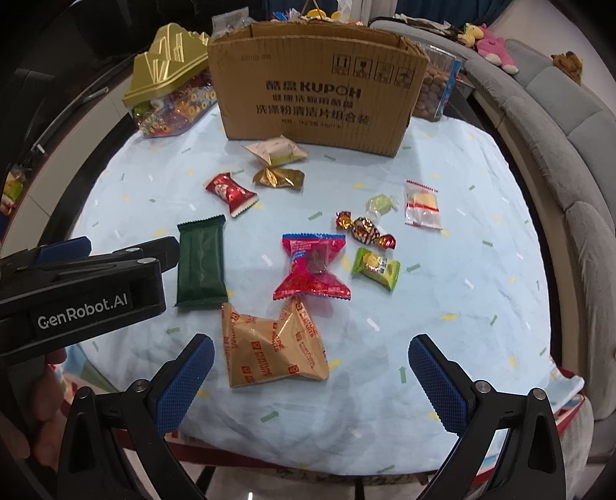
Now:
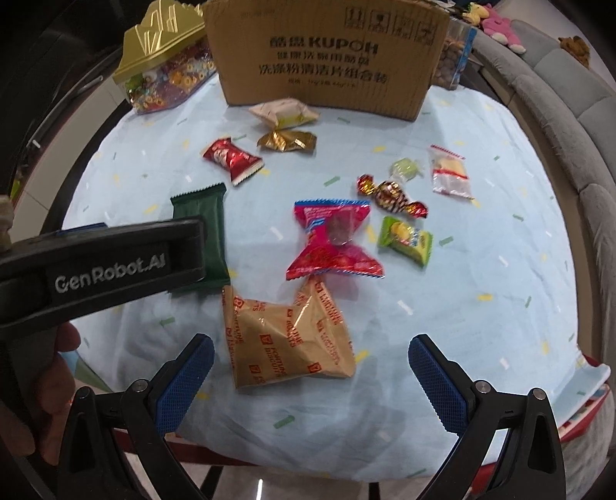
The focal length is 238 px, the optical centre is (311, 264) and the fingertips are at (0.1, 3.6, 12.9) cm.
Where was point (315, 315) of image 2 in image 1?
[295, 328]
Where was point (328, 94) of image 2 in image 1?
[316, 133]
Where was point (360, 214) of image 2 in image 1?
[336, 247]
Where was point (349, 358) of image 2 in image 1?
[323, 364]
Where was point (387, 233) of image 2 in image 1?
[359, 262]
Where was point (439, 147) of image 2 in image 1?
[414, 182]
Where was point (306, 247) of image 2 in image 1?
[290, 273]
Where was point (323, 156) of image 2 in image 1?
[309, 193]
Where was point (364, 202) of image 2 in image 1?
[340, 236]
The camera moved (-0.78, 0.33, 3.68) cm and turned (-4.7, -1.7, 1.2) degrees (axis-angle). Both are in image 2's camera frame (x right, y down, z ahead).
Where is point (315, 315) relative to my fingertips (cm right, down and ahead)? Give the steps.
Same point in image 1: (295, 328)
Lens distortion: small
With the camera's turn undone = (295, 328) rotated by (4.7, 1.7, -1.2) degrees = (303, 308)
Disparity in x = 303 - 315 = -12 px
Pixels from centre = 303 - 311 = -8 px
Depth = (focal length * move right - pixels from centre * move ahead) / disparity = (238 * (-0.78) - (-8) * 3.68) / (-12) = (-185.64 - (-29.44)) / (-12) = -156.2 / (-12) = 13.0 cm
Right of the camera = (x - centre x) * depth / focal length = (315 - 311) * 13.0 / 238 = 0.2 cm
Down from the camera = (y - centre y) * depth / focal length = (315 - 264) * 13.0 / 238 = 2.8 cm
Offset = (right, down, depth) - fingertips = (0.2, 2.8, 13.0) - (0.1, 3.6, 12.9) = (0.1, -0.8, 0.1) cm
Would the fingertips close on that exact spot? yes
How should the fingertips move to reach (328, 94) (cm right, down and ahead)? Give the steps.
Same point in image 1: (316, 133)
Lens distortion: too large to triangulate
Estimated depth ~ 21.2 cm
Right of the camera ~ 1.8 cm
Down from the camera ~ -18.8 cm
Offset = (right, down, depth) - fingertips = (1.8, -18.8, 21.2) - (0.1, 3.6, 12.9) = (1.7, -22.4, 8.3) cm
Would the fingertips close on that exact spot? no
